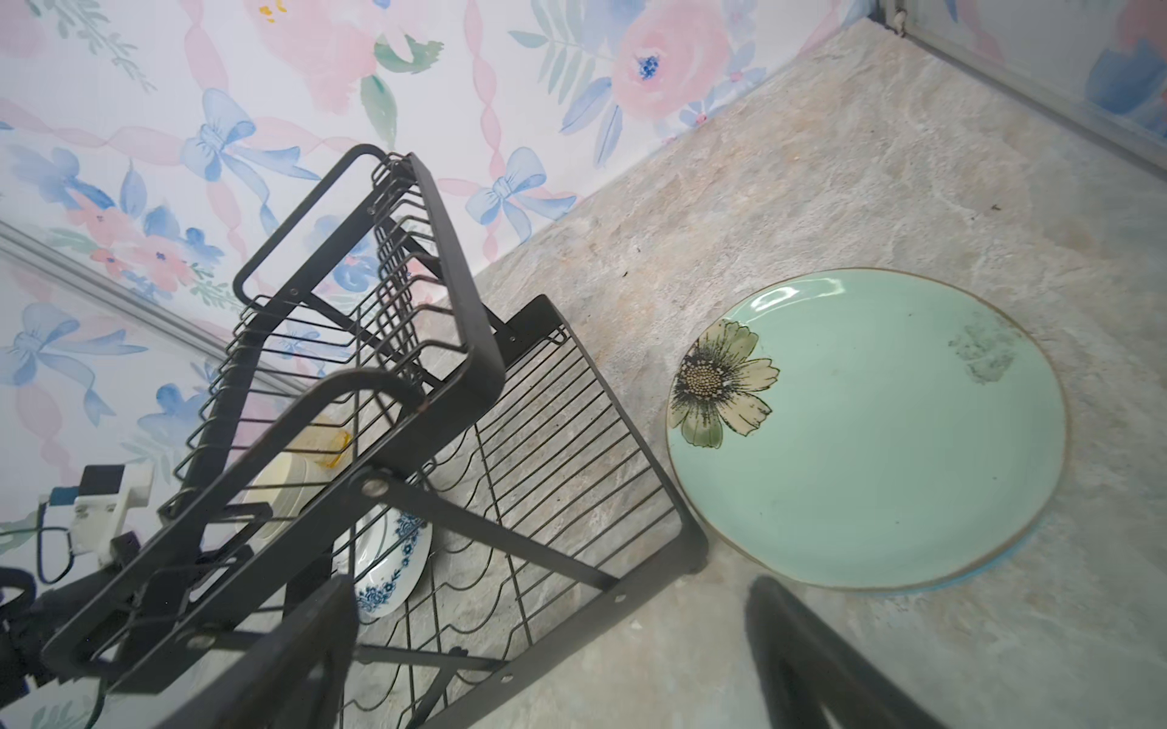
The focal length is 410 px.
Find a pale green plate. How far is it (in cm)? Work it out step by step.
Location: (885, 442)
Opposite edges: (866, 268), (866, 590)
Size in pixels = 590 - 268 = 322 px
Real size ~ 19.0 cm
Distance from the camera = focal length * real size / size in pixels = 410 * 19.0 / 322 = 24.2 cm
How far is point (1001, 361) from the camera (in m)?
0.218
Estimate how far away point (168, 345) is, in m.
0.808
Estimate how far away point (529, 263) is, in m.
0.629
